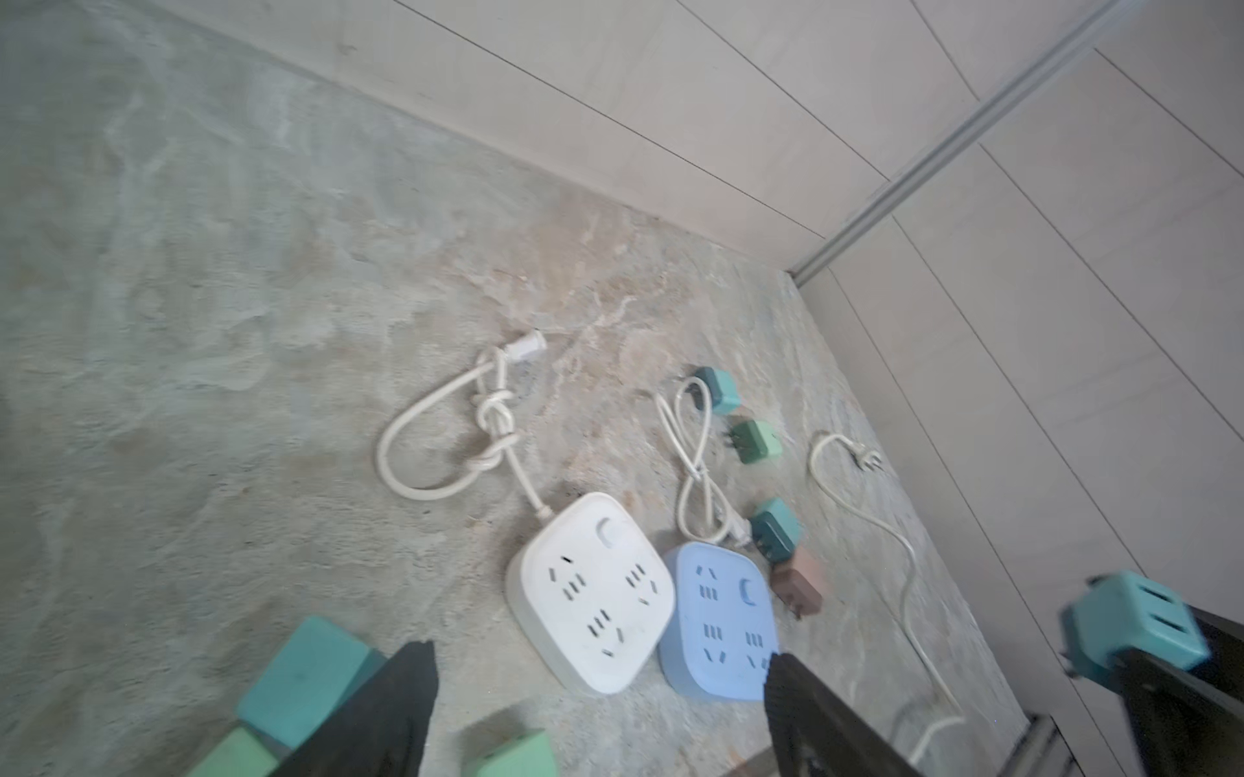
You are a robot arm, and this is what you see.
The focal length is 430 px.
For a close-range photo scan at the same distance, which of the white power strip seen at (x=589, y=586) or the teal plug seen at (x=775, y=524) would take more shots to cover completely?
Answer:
The white power strip.
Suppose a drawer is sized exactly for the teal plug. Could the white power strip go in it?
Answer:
No.
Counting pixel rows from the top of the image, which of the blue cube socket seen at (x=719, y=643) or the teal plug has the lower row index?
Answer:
The teal plug.
